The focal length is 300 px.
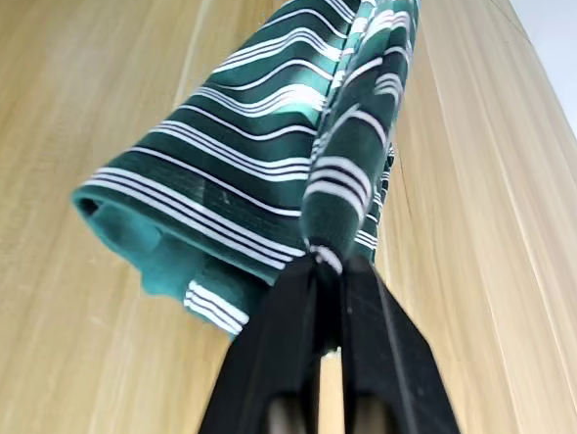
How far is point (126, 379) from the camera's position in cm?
12.9

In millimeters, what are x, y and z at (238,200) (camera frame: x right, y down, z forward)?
(-24, -8, 142)

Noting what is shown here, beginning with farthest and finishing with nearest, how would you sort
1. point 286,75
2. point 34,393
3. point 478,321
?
1. point 478,321
2. point 286,75
3. point 34,393

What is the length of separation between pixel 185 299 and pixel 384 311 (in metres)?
0.099

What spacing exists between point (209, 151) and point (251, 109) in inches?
1.81

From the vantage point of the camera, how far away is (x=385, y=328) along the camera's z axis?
0.197 feet

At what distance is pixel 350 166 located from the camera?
0.314 ft

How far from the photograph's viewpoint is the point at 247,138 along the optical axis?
0.169 meters

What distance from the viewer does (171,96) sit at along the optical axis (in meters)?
0.198

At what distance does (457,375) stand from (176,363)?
217 mm

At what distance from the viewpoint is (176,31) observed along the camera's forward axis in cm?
22.7

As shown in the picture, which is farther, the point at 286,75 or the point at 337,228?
the point at 286,75

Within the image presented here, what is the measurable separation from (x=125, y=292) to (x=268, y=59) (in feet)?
0.530

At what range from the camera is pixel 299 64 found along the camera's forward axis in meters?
0.195

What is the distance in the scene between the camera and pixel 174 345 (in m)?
0.137

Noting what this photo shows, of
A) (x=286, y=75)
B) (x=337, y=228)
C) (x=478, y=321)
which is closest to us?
(x=337, y=228)

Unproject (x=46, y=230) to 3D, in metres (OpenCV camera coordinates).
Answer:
(-0.106, 0.006, 0.136)

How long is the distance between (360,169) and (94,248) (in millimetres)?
123

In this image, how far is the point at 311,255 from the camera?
8.2cm

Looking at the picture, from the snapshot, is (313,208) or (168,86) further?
(168,86)

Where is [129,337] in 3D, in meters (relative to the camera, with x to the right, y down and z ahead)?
(-0.071, 0.054, 0.133)

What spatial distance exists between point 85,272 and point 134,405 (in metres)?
0.062

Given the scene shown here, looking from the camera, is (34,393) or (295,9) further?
(295,9)
